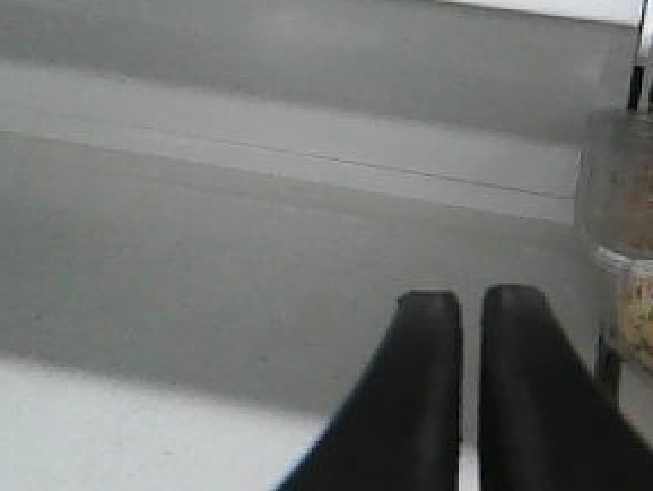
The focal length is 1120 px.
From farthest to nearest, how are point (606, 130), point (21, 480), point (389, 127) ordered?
point (389, 127)
point (606, 130)
point (21, 480)

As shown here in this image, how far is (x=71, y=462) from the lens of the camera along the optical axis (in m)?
0.509

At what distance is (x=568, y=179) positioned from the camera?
646 mm

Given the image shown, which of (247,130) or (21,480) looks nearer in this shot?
(21,480)

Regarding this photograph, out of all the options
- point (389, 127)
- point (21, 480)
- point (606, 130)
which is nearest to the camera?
point (21, 480)

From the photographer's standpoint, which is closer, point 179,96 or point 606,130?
point 606,130

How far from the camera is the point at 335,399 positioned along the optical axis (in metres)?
0.537

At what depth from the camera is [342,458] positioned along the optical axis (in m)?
0.086

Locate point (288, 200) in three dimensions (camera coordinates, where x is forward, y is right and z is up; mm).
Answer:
(685, -23, 27)

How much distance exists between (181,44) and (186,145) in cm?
7.0

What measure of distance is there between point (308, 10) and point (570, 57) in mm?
156

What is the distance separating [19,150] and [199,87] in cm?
13.1

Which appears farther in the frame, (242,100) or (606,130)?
(242,100)

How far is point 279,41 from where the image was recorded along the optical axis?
0.660 m

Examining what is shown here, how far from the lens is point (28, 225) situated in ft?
2.197

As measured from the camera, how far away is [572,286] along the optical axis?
1.992ft

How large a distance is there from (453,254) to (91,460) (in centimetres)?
22.7

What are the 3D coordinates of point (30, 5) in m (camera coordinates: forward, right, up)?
(0.704, -0.182, 0.149)

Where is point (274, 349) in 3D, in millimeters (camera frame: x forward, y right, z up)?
(569, -24, -51)

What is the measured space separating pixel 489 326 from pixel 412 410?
0.019 meters

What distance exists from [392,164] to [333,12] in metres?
0.101

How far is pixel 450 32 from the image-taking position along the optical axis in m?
0.621

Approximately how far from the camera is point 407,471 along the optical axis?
0.083m
